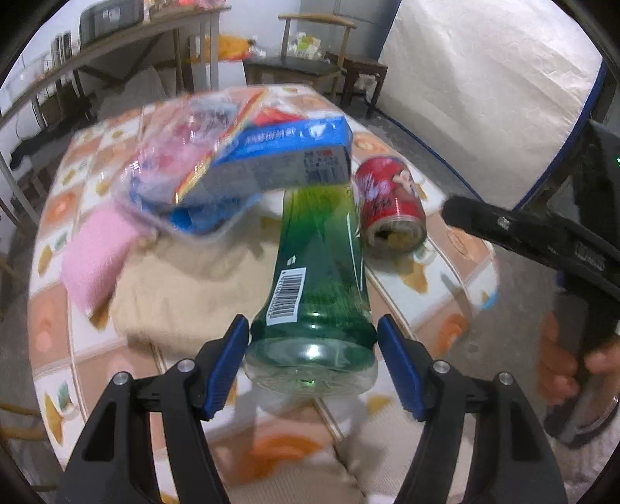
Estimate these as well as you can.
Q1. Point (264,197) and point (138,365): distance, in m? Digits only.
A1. 0.216

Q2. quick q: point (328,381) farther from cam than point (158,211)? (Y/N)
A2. N

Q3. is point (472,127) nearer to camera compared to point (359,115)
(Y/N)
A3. Y

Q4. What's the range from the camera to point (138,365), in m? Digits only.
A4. 0.148

